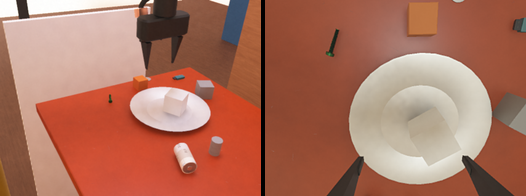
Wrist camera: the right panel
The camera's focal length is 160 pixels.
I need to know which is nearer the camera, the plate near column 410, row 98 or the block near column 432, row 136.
I'd say the block.
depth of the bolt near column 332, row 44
Estimated at 218mm.
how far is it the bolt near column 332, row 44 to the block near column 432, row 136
Best guess: 184mm.
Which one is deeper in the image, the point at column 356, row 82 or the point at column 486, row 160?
I'd go with the point at column 486, row 160.
